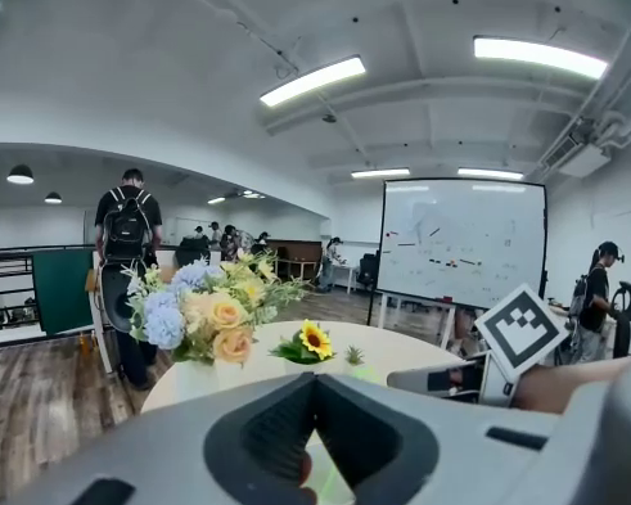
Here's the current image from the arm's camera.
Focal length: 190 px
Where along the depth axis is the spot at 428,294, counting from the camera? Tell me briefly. 3.9 feet from the camera.
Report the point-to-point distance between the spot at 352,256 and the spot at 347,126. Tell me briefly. Roughly 9.7 feet.
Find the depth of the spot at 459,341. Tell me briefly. Close to 5.9 feet.
